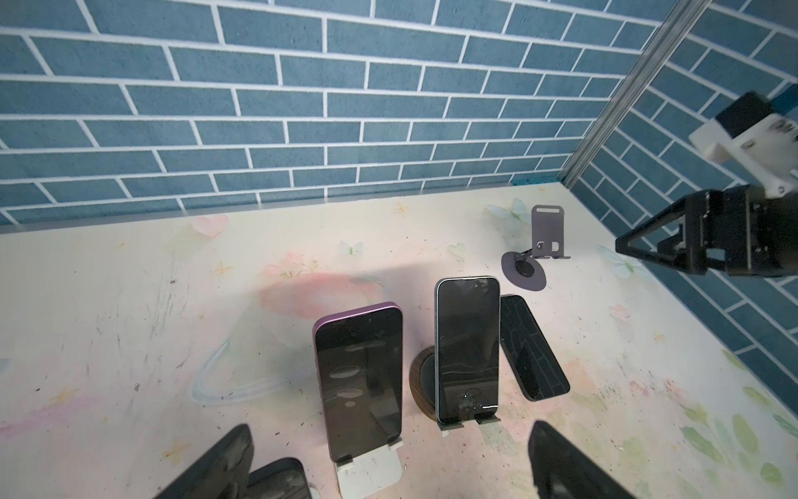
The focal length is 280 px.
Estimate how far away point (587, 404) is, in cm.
37.9
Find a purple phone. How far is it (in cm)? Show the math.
Pixel: (358, 380)
Endpoints: (320, 392), (402, 381)
Size in the image = sqrt((402 - 320)^2 + (392 - 381)^2) = 83 px
Real size ≈ 7.0 cm
Depth = focal length * real size / size in the image = 280 * 7.0 / 83 = 23.6 cm
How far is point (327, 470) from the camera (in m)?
0.289
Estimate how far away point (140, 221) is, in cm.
44.5
